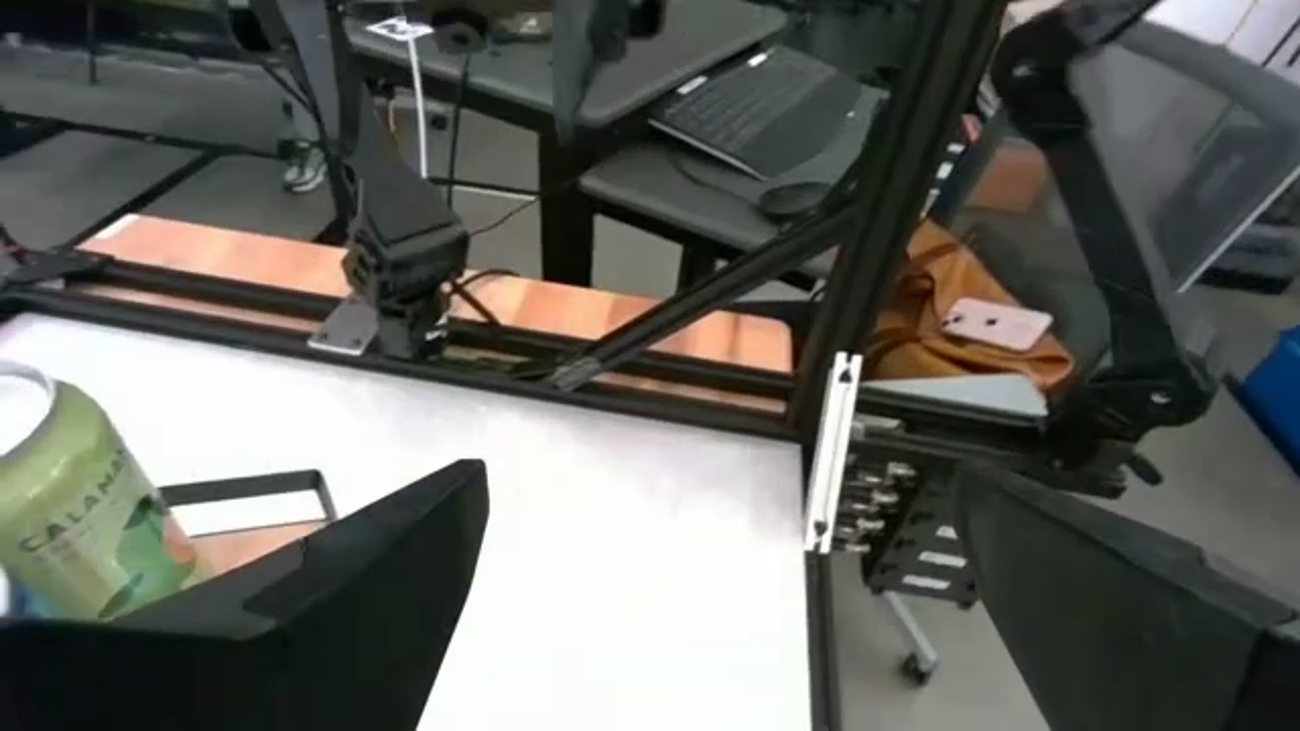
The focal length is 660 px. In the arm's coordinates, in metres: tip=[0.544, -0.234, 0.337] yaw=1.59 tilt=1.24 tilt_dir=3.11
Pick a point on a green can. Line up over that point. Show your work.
Green can: at (59, 506)
Where the gripper would land: below the picture
Offset right in the picture ≈ -0.171 m
Offset up in the picture ≈ 0.047 m
Picture right, in the arm's axes = (cos(yaw), sin(yaw)) = (cos(1.59), sin(1.59)) = (-0.019, 1.000)
Picture up, in the arm's axes = (-sin(yaw), cos(yaw)) = (-1.000, -0.019)
Move = offset right · picture right + offset up · picture up = -0.171 · (-0.019, 1.000) + 0.047 · (-1.000, -0.019) = (-0.044, -0.172) m
Target = tip + move = (0.544, -0.234) + (-0.044, -0.172) = (0.500, -0.406) m
Distance to move = √((-0.044)² + (-0.172)²) = 0.178 m
Lined up already (within 0.02 m)? 0.178 ≥ 0.02, so no
